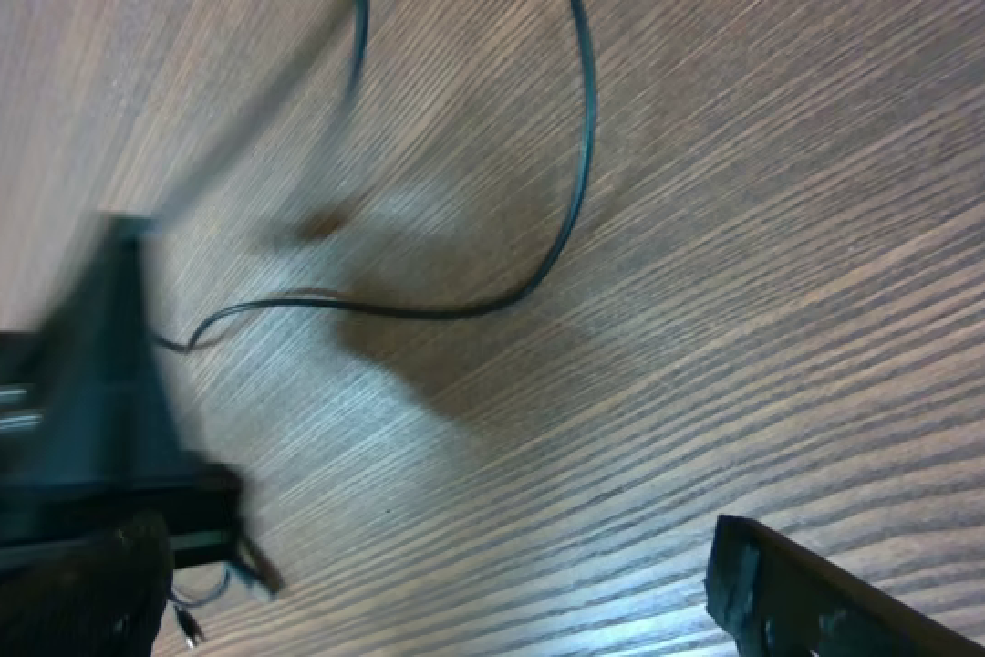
Input: Under 62 cm from my fingertips to the small plug located at [188, 626]?
A. Yes
B. No
Output: A.
